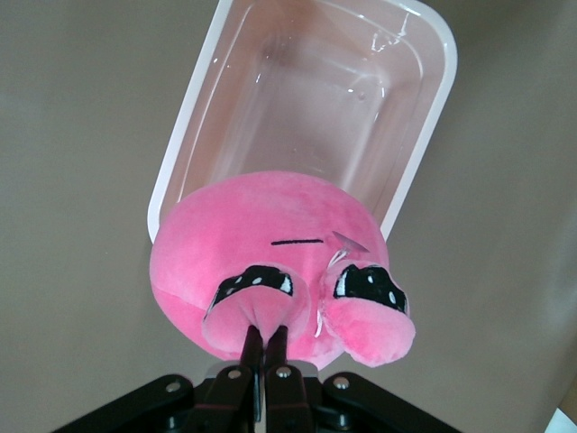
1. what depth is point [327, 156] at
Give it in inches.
Approx. 19.1 in
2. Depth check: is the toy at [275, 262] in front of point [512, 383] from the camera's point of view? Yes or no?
Yes
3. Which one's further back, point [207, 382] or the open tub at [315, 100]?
The open tub at [315, 100]
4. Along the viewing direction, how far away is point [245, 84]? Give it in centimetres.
Approx. 45.8 cm
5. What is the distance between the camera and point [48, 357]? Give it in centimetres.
Approx. 51.7 cm
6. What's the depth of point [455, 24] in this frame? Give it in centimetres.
Approx. 47.0 cm
